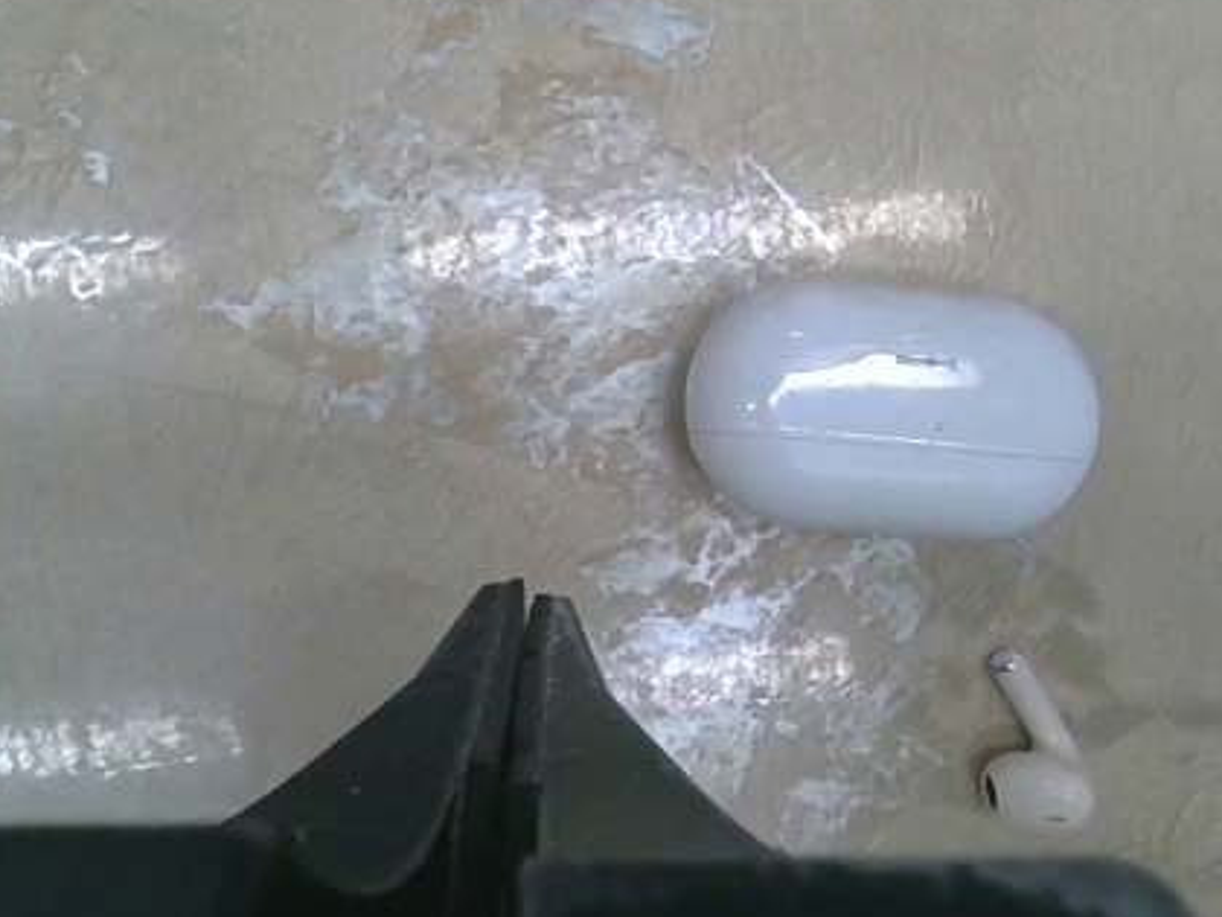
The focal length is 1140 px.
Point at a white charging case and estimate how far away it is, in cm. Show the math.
Position in the image: (851, 409)
Edge pixels: (686, 399), (1099, 420)
Apparent size = √((1099 - 686)² + (420 - 399)²) = 414 px
Physical size ≈ 6.6 cm
Distance = focal length · physical size / apparent size = 1140 · 6.6 / 414 = 18.2 cm
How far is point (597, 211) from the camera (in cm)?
18.9
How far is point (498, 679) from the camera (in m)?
0.106
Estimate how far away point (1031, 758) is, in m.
0.197
